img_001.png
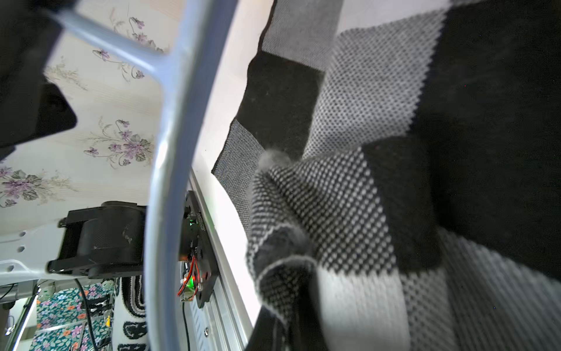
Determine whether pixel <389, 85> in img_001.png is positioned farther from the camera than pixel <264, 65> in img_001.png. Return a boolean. false
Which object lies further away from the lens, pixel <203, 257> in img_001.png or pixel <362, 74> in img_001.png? pixel <203, 257> in img_001.png
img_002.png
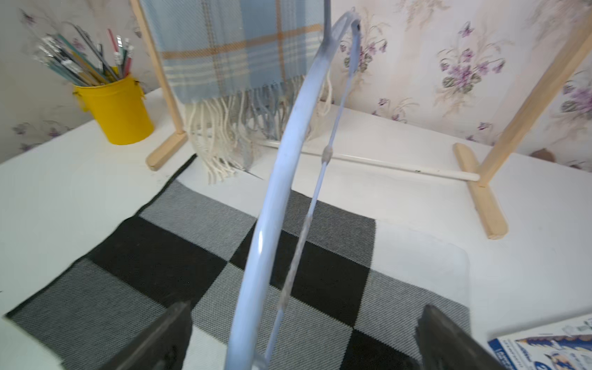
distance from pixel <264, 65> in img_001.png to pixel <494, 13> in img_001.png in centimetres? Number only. 15.9
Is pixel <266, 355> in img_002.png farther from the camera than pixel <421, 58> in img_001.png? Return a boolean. true
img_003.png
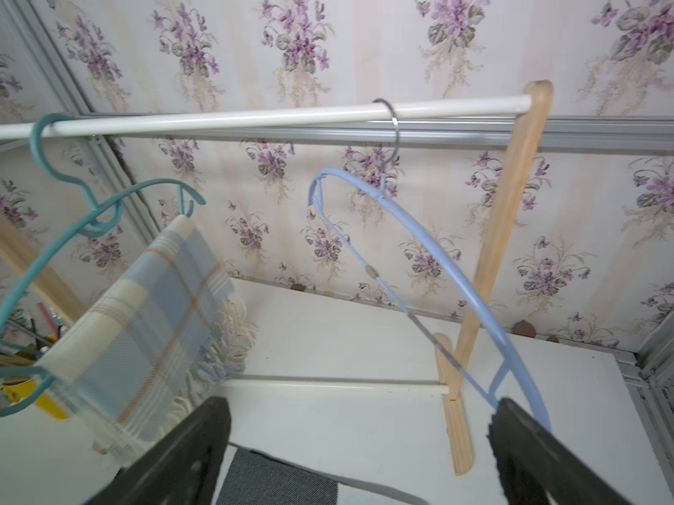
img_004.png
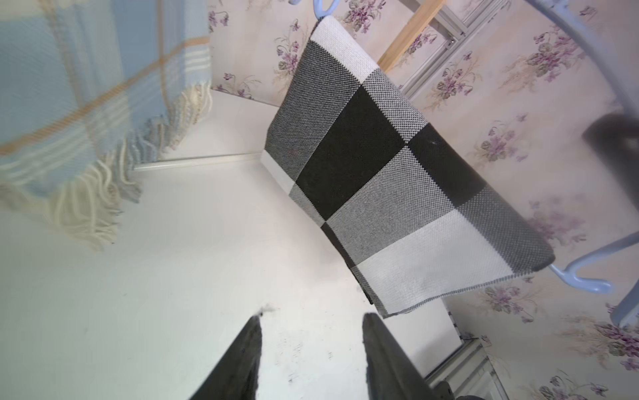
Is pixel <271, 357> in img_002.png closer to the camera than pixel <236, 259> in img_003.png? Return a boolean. true
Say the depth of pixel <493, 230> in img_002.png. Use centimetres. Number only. 35.2
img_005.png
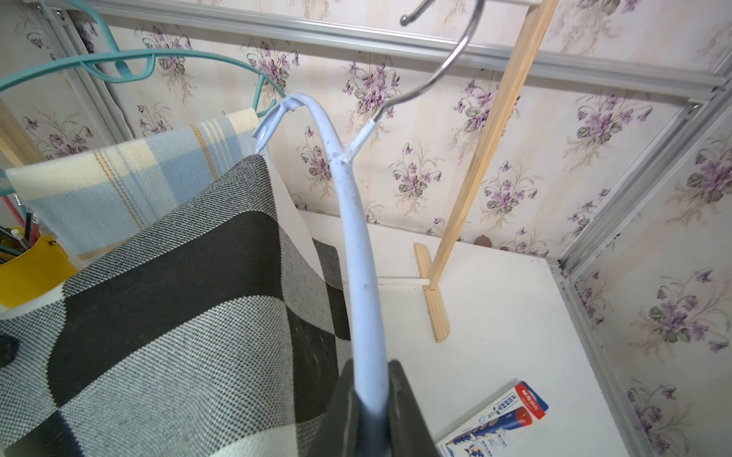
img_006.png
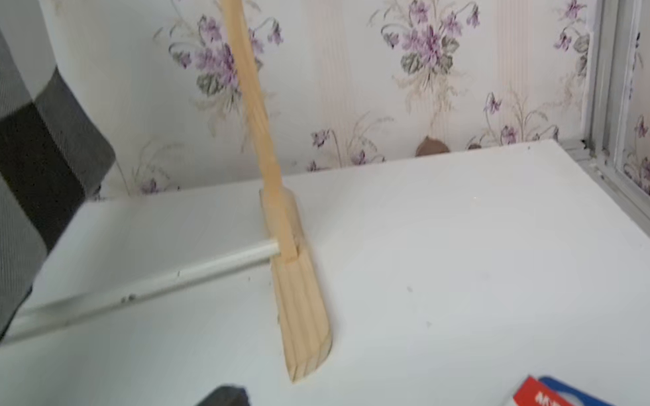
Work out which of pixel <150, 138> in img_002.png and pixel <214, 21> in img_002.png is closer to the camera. pixel <214, 21> in img_002.png
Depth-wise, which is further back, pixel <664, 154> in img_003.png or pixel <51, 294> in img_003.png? pixel <51, 294> in img_003.png
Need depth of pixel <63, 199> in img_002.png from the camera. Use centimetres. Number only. 38.8
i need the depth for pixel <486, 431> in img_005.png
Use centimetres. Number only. 37.0
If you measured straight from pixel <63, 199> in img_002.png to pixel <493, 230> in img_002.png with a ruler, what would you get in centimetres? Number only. 67.9
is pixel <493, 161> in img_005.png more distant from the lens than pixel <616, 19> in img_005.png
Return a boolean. true
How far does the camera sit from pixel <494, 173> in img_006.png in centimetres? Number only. 45.0
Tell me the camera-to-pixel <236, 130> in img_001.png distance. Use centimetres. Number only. 21.6
